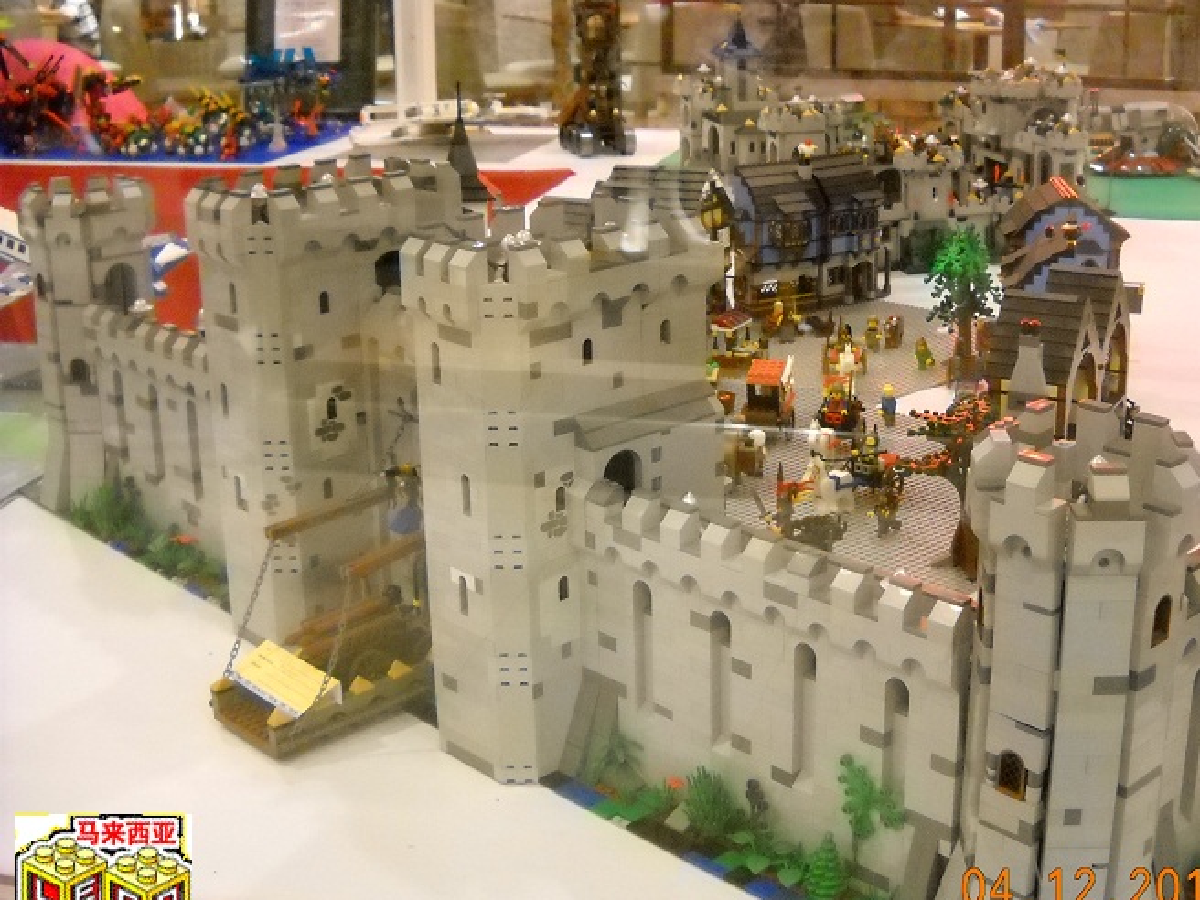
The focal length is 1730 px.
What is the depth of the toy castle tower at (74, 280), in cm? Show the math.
Endpoints: (65, 178), (93, 492)
True size ≈ 28.3 cm
Size in the image = √((93 − 65)² + (492 − 178)²) = 315 px
Distance from the camera = focal length × true size ÷ size in the image = 1730 × 28.3 ÷ 315 = 155.4 cm
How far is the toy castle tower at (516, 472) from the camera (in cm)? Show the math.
Endpoints: (516, 234), (557, 770)
True size ≈ 34.4 cm
Size in the image = √((557 − 516)² + (770 − 234)²) = 538 px
Distance from the camera = focal length × true size ÷ size in the image = 1730 × 34.4 ÷ 538 = 110.6 cm
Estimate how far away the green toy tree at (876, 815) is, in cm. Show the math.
Endpoints: (840, 758), (860, 852)
True size ≈ 5.2 cm
Size in the image = √((860 − 840)² + (852 − 758)²) = 96 px
Distance from the camera = focal length × true size ÷ size in the image = 1730 × 5.2 ÷ 96 = 93.7 cm
